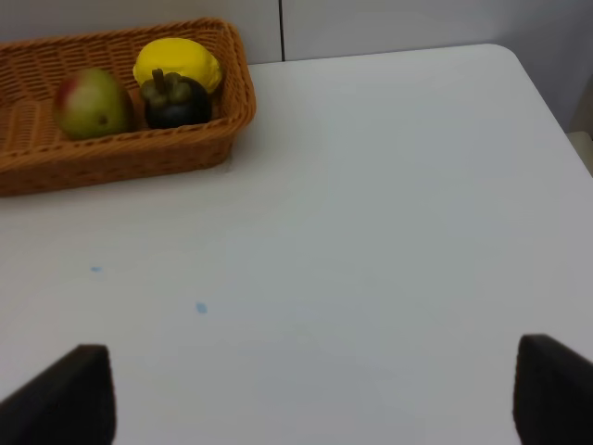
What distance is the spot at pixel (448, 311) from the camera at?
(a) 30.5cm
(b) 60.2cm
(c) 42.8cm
c
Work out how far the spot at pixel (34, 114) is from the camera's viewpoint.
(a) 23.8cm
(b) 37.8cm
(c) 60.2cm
c
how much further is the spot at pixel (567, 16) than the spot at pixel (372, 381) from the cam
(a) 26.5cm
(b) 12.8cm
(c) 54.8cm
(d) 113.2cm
a
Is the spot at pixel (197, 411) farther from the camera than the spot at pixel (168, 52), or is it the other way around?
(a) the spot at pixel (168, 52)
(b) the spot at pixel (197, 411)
a
